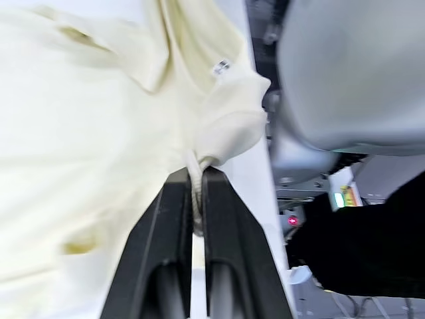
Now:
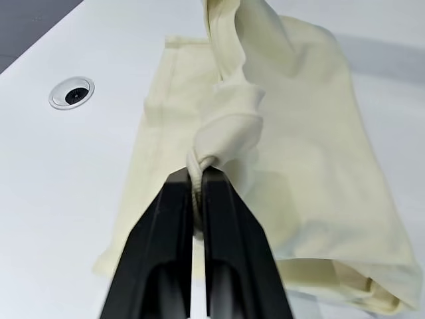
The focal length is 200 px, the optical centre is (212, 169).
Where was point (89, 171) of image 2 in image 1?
out of view
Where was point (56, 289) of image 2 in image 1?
out of view
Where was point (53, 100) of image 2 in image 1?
out of view
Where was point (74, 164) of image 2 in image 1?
out of view
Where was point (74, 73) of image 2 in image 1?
out of view
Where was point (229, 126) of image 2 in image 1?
moved
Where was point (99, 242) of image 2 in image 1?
out of view
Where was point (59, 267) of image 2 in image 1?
out of view
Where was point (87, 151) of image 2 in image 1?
out of view
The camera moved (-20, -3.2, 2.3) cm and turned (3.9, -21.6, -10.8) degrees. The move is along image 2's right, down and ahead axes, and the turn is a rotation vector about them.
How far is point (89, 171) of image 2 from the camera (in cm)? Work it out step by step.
Same point in image 1: out of view, so can't triangulate
Depth by eye ≈ 22.3 cm
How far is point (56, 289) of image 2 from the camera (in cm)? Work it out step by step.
Same point in image 1: out of view, so can't triangulate
Depth by eye ≈ 17.4 cm
